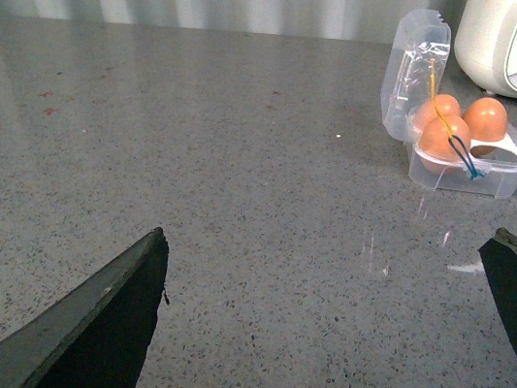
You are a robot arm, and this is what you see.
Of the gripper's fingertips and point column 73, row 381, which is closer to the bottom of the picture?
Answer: point column 73, row 381
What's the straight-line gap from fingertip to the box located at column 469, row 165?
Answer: approximately 0.259 meters
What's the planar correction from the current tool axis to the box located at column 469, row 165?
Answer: 0.140 meters right / 0.093 meters down
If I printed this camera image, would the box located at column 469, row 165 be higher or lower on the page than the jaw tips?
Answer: higher
